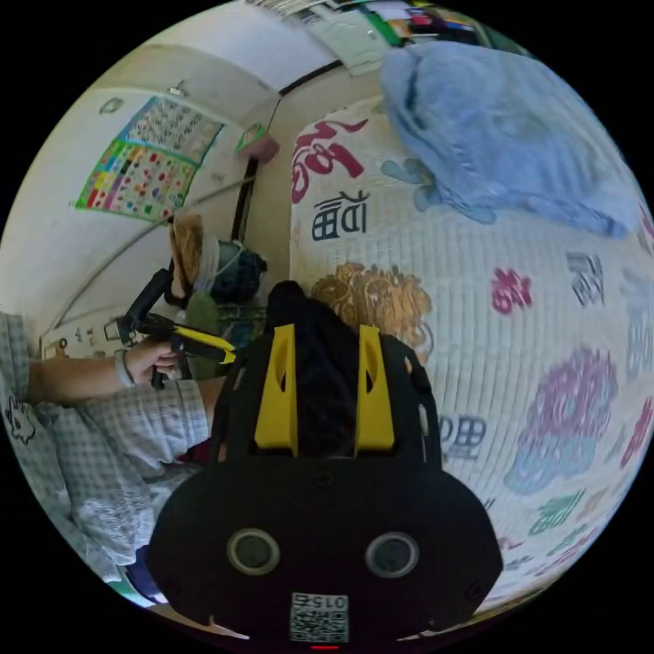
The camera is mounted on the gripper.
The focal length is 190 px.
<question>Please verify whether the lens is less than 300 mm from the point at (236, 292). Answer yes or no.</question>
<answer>No</answer>
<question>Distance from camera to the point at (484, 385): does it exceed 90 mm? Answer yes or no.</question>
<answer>Yes</answer>
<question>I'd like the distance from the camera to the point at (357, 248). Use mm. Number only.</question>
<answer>201</answer>
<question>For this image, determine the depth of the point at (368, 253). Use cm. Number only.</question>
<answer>19.5</answer>
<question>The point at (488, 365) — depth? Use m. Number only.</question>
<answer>0.136</answer>
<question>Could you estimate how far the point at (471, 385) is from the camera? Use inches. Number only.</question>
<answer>5.7</answer>
